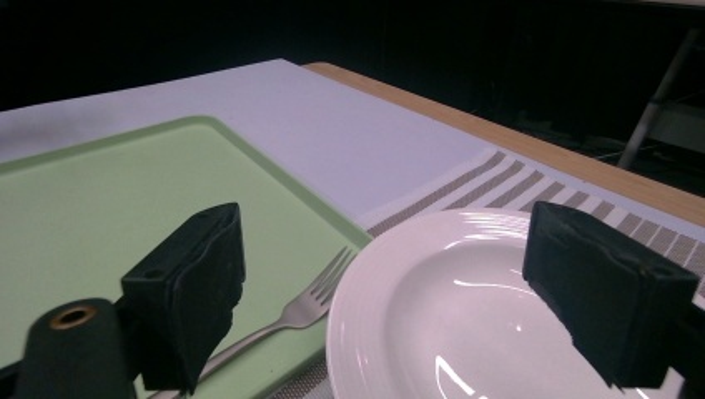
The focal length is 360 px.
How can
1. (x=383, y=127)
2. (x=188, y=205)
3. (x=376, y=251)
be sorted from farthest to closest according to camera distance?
(x=383, y=127) → (x=188, y=205) → (x=376, y=251)

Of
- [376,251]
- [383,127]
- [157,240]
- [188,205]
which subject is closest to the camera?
[376,251]

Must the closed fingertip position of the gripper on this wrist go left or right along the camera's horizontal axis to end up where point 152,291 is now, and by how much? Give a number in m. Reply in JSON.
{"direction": "left", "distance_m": 0.042}

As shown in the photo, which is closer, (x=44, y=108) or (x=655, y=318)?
(x=655, y=318)

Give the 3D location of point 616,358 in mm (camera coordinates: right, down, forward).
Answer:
(50, 30, 68)

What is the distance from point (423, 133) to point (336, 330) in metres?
0.33

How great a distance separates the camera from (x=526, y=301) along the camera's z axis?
23.7 centimetres

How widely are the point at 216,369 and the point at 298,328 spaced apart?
51 millimetres

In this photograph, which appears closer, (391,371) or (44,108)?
(391,371)

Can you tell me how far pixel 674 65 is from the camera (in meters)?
1.22

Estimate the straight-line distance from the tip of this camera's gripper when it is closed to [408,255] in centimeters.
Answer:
13.6

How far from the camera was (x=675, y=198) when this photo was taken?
1.175 ft

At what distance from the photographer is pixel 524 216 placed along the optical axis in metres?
0.27

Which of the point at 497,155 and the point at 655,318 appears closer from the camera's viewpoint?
the point at 655,318

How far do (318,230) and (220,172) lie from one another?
145 millimetres

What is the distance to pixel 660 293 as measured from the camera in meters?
0.06

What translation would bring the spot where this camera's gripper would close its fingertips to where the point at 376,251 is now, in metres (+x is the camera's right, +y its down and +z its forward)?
(0.008, 0.026, 0.127)

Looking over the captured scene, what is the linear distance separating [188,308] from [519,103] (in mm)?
1871

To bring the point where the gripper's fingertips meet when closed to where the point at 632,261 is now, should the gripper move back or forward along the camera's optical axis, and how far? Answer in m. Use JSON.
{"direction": "back", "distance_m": 0.047}

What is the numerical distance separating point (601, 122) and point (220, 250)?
1991 mm

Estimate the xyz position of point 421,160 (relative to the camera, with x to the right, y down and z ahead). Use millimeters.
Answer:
(80, -45, 407)

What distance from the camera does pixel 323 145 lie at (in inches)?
17.20

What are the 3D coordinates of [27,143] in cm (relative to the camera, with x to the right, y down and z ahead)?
(-39.3, -6.9, 43.5)

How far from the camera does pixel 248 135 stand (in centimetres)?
45.9

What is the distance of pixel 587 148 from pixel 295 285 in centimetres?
187.5

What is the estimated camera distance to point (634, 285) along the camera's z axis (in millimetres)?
63

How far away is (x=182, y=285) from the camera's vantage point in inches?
2.48
